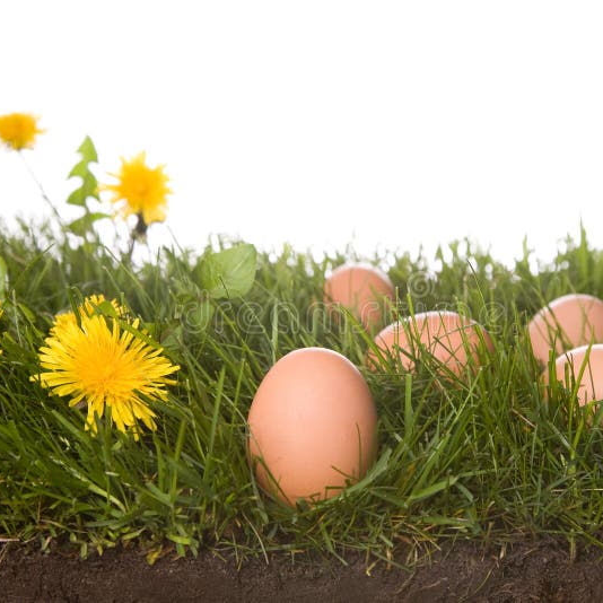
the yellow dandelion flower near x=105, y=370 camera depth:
469 mm
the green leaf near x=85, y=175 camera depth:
613 mm
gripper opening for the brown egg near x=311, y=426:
44 mm
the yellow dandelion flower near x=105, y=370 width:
47 mm
